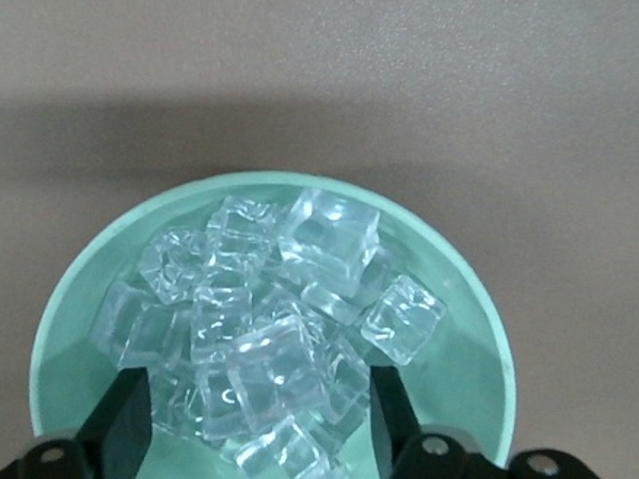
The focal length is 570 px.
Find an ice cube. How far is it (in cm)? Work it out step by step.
Location: (171, 261)
Opposite edges: (139, 262), (201, 269)
Span in pixels = √((201 - 139)² + (269 - 262)²) = 62 px
Physical span ≈ 2.0 cm
Distance from the camera = focal length × physical span / span in pixels = 570 × 2.0 / 62 = 18.4 cm
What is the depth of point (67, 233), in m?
0.205
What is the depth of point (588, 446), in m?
0.215
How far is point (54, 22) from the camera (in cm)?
19.0
